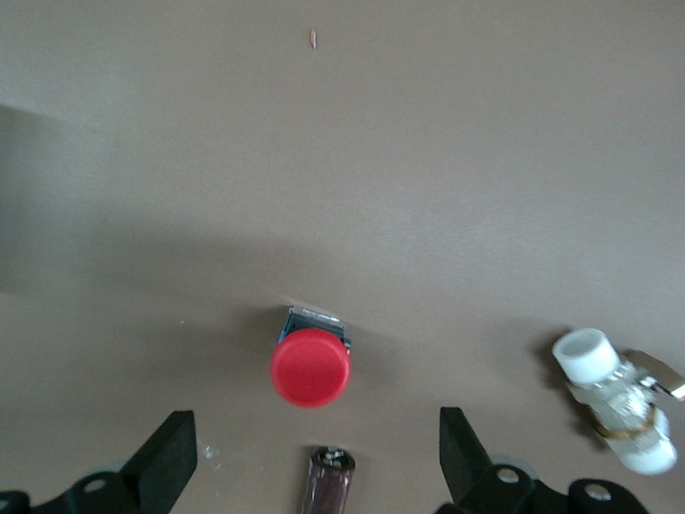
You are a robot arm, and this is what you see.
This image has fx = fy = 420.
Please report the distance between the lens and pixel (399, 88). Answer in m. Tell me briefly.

It's 0.267 meters away.

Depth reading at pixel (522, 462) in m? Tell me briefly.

Roughly 0.291 meters.

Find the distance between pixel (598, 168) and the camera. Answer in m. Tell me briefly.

0.281 meters from the camera.

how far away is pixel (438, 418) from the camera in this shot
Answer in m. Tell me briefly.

Close to 0.284 meters.

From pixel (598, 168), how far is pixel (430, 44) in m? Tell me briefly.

0.142 meters

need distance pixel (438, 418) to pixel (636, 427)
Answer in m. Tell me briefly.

0.122 meters or so.

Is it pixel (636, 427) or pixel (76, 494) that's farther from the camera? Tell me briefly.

Pixel (636, 427), I'd say.

